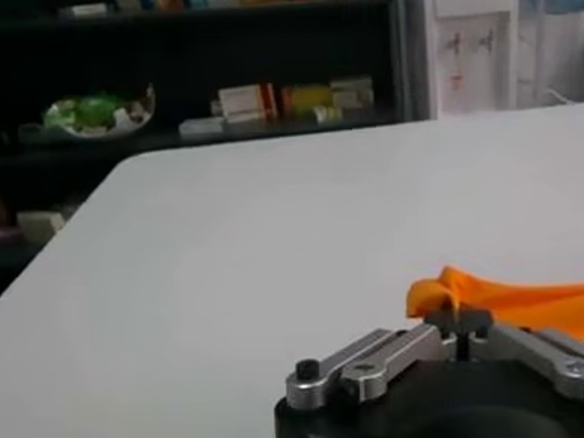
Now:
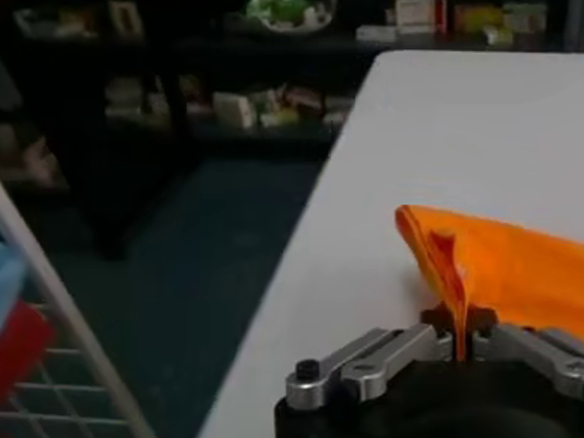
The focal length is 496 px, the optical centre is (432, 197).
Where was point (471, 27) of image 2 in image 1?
[302, 108]
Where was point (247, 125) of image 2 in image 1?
hidden
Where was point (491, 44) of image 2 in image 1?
[320, 123]
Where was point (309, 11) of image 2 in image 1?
[119, 112]
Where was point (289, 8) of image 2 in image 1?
[96, 112]
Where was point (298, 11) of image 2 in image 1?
[108, 114]
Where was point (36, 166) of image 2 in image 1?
out of view
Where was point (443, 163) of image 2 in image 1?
[150, 276]
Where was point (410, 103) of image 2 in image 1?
[139, 210]
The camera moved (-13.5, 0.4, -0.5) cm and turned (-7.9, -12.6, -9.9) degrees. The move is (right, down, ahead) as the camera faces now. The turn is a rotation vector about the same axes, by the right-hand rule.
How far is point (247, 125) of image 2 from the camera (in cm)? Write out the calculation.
In image 1: hidden, so can't triangulate
Depth ≈ 194.2 cm
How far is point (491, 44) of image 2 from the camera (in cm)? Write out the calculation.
In image 1: (320, 123)
Lens distortion: small
Without the rotation = (320, 123) rotated by (7.9, 12.6, 9.9) degrees = (449, 45)
Parallax in x = 449 − 491 = -42 px
Pixels from centre = 449 − 432 = 17 px
Depth = (focal length × move right − pixels from centre × move ahead) / parallax = (496 × (-13.5) − 17 × (-0.5)) / (-42) = (-6696 − (-8.5)) / (-42) = -6687.5 / (-42) = 159.2 cm
